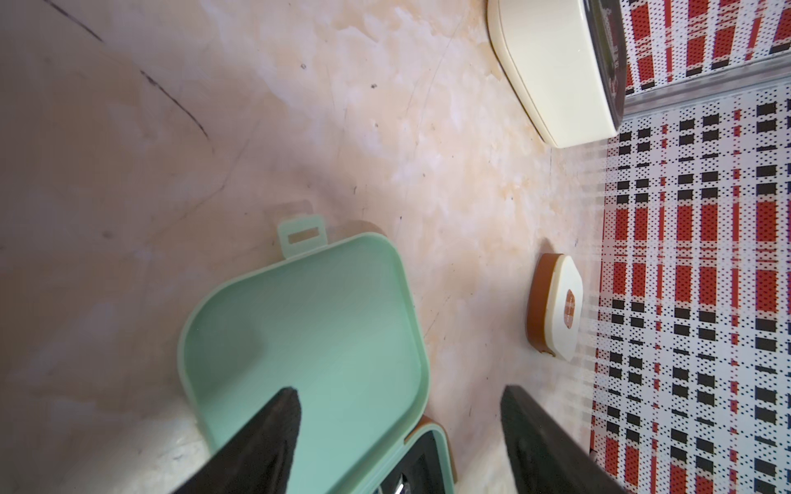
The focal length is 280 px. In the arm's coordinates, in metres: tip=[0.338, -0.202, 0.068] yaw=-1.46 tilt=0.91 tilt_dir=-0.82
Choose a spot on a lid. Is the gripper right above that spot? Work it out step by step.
Lid: at (311, 325)
Going straight down, the gripper lands at: (321, 361)
Error right in the picture ≈ -0.006 m
Error up in the picture ≈ 0.017 m
Picture right, in the arm's axes = (cos(yaw), sin(yaw)) = (cos(-1.46), sin(-1.46)) = (0.111, -0.994)
Picture up, in the arm's axes = (-sin(yaw), cos(yaw)) = (0.994, 0.111)
Move = error right × picture right + error up × picture up = -0.006 × (0.111, -0.994) + 0.017 × (0.994, 0.111) = (0.016, 0.008) m
Goal = tip + move = (0.338, -0.202) + (0.016, 0.008) = (0.354, -0.194) m
Length of the move = √(0.016² + 0.008²) = 0.018 m
Lined up (within 0.02 m)? 0.018 < 0.02, so yes
